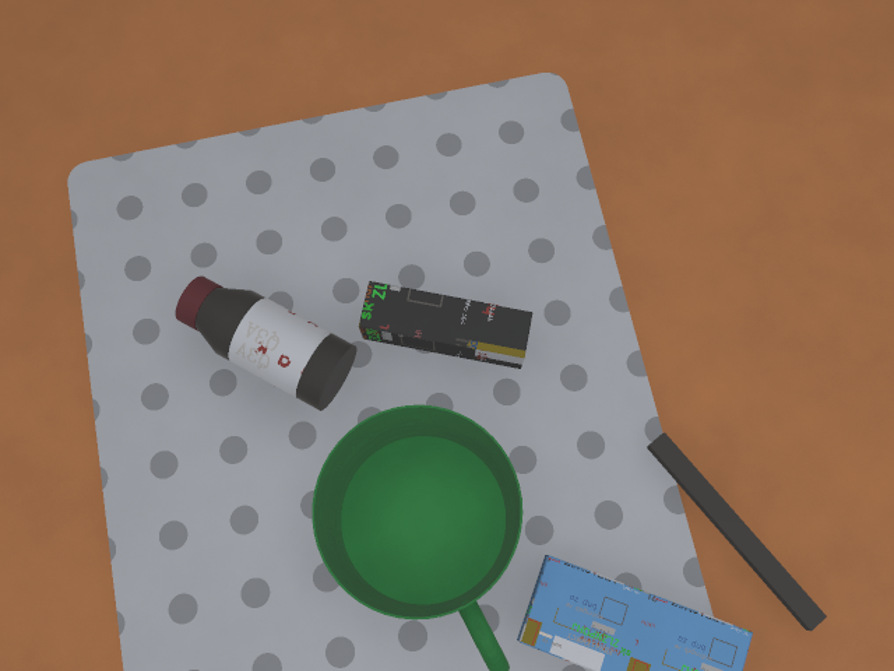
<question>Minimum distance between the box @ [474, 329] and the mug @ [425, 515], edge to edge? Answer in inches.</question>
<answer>1.9</answer>
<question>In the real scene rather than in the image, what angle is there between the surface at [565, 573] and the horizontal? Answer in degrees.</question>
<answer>0</answer>
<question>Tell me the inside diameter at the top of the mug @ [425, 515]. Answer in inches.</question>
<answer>3.8</answer>
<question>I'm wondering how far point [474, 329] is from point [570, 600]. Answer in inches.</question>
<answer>6.3</answer>
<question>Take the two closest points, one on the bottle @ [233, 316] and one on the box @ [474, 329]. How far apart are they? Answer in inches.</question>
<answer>0.4</answer>
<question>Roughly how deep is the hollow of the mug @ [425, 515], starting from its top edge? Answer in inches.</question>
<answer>3.8</answer>
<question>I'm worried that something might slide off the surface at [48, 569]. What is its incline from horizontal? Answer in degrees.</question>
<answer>0</answer>
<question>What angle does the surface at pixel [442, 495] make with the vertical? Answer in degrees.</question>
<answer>90</answer>
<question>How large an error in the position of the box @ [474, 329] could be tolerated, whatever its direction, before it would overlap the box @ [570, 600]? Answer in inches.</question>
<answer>4.3</answer>
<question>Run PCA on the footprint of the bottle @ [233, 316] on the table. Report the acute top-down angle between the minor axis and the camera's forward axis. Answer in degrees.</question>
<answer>29</answer>
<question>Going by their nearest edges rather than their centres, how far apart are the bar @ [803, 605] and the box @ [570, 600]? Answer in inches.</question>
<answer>1.1</answer>
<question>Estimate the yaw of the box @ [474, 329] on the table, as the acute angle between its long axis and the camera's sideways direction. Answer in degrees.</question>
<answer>11</answer>
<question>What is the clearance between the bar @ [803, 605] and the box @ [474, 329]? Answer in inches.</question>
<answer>3.4</answer>
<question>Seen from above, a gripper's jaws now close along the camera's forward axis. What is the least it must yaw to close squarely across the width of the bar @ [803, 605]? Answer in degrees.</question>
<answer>51</answer>
